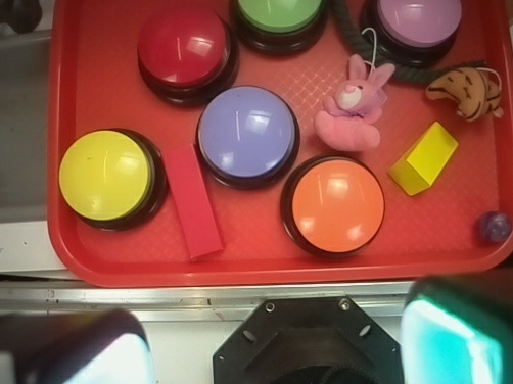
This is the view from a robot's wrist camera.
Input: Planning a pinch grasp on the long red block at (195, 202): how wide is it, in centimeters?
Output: 3 cm.
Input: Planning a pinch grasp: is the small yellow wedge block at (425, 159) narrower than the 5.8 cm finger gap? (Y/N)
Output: Y.
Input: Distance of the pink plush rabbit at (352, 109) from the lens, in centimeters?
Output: 26 cm.
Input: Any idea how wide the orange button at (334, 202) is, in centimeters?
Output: 8 cm.
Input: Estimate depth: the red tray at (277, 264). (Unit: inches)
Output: 11 in.
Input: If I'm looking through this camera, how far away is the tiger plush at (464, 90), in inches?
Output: 10 in.
